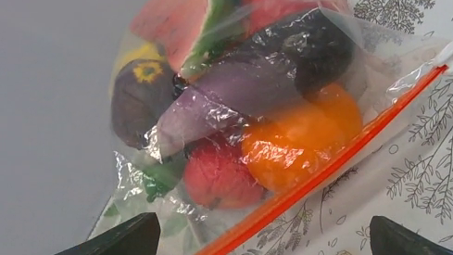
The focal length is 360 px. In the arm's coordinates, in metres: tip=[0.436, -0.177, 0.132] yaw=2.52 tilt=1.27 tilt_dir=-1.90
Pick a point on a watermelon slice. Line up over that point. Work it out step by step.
Watermelon slice: pixel (182, 17)
Going straight down, the gripper lands at: (382, 243)
Gap right in the image ≈ -0.076 m
Gap up in the image ≈ 0.144 m
Image right, in the arm's axes = (cos(yaw), sin(yaw)) = (cos(2.52), sin(2.52)) = (-0.813, 0.582)
Image up, in the arm's axes = (-sin(yaw), cos(yaw)) = (-0.582, -0.813)
Move = gap right × image right + gap up × image up = -0.076 × (-0.813, 0.582) + 0.144 × (-0.582, -0.813) = (-0.022, -0.161) m
New position = tip + move = (0.436, -0.177) + (-0.022, -0.161) = (0.414, -0.338) m
Distance to move = √((-0.022)² + (-0.161)²) = 0.162 m
Lined up before moving (within 0.02 m)? 0.162 ≥ 0.02, so no
